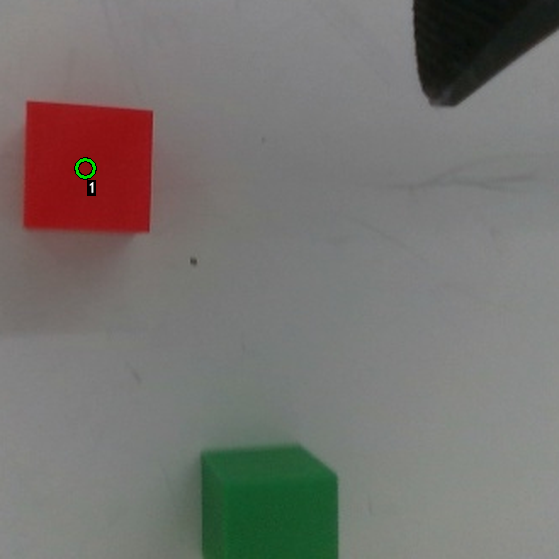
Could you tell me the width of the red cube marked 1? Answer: Probably around 5.0 centimeters.
